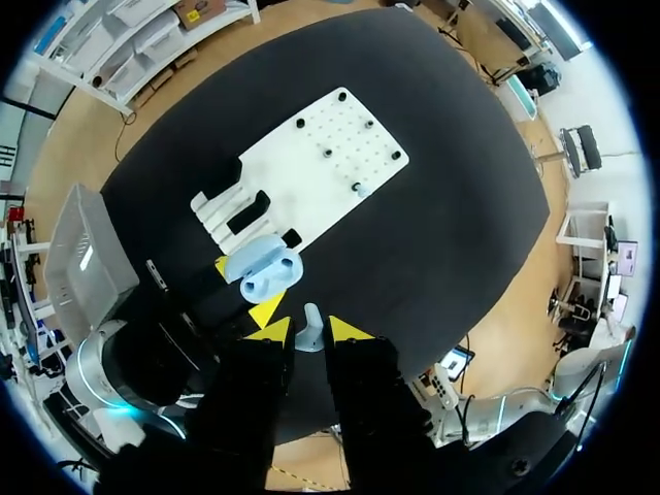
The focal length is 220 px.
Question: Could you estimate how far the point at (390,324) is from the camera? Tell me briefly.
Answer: The z-distance from the camera to the point at (390,324) is 31.2 cm.

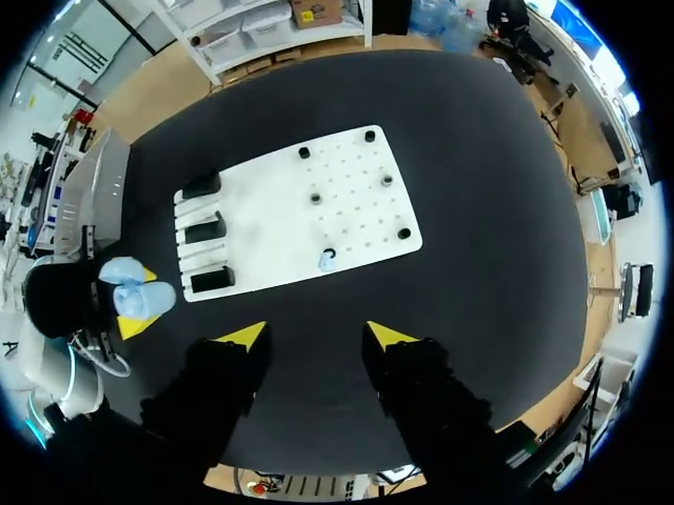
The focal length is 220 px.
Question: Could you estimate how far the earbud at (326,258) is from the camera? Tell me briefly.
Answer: The z-distance from the camera to the earbud at (326,258) is 21.9 cm.

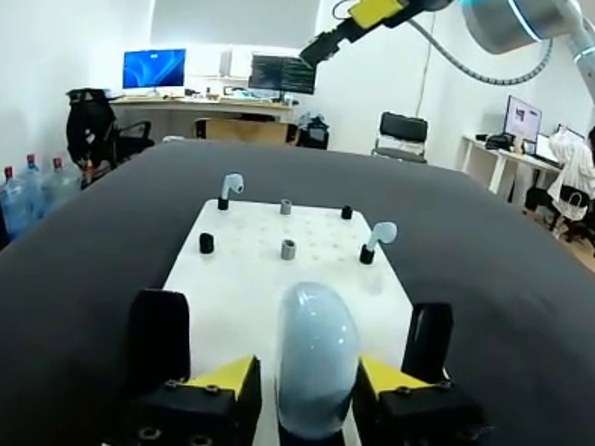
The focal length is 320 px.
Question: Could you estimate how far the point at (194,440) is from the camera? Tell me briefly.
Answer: The z-distance from the camera to the point at (194,440) is 6.2 cm.

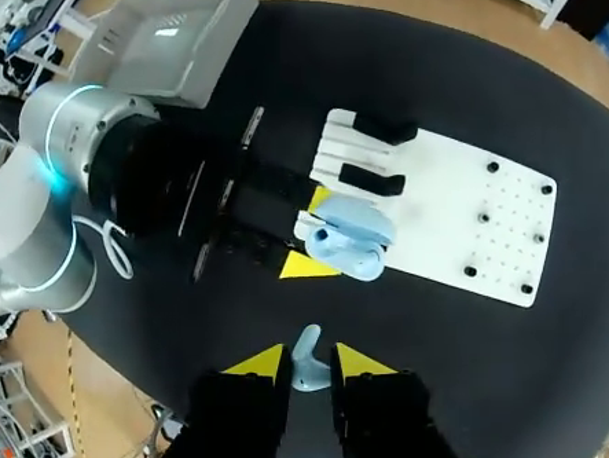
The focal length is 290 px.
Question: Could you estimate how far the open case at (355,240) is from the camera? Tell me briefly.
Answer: The z-distance from the camera to the open case at (355,240) is 16.7 cm.

